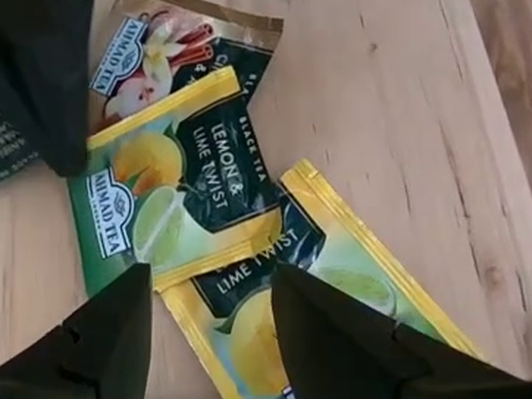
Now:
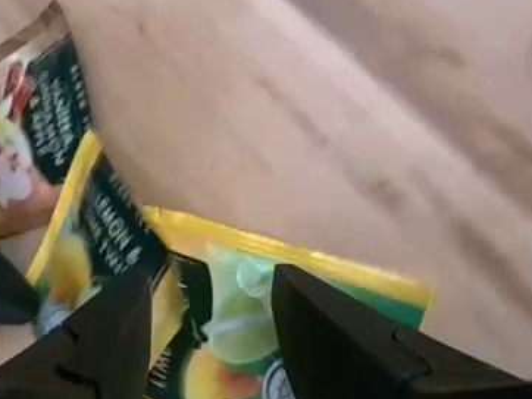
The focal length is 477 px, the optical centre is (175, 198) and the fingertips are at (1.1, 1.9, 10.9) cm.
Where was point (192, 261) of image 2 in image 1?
[312, 224]
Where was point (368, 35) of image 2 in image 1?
out of view
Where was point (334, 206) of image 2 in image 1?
[445, 261]
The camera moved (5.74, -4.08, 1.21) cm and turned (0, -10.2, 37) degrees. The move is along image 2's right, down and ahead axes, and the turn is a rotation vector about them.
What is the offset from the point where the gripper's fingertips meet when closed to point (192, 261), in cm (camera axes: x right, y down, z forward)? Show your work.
Same point in image 1: (312, 224)
Lens distortion: small
With the camera's turn undone = (312, 224) rotated by (0, 10.2, -37) degrees = (391, 104)
Disparity in x = 391 - 192 = 199 px
Pixels from centre = 391 - 175 = 216 px
Depth = (focal length * move right - pixels from centre * move ahead) / disparity = (477 * 5.74 - 216 * 1.21) / 199 = (2737.98 - 261.36) / 199 = 2476.62 / 199 = 12.4 cm
Right of the camera = (x - centre x) * depth / focal length = (192 - 175) * 12.4 / 477 = 0.4 cm
Down from the camera = (y - centre y) * depth / focal length = (261 - 198) * 12.4 / 477 = 1.6 cm
From the fingertips = (right, down, depth) - fingertips = (0.4, 1.6, 12.4) - (1.1, 1.9, 10.9) = (-0.7, -0.3, 1.5) cm
Between the fingers? no
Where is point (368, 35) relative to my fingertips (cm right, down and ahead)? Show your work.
Same point in image 1: out of view, so can't triangulate
Depth by eye ~ 10.0 cm
Right of the camera = (x - centre x) * depth / focal length = (368 - 175) * 10.0 / 477 = 4.0 cm
Down from the camera = (y - centre y) * depth / focal length = (35 - 198) * 10.0 / 477 = -3.4 cm
From the fingertips = (right, down, depth) - fingertips = (4.0, -3.4, 10.0) - (1.1, 1.9, 10.9) = (2.9, -5.3, -0.9) cm
Between the fingers? no
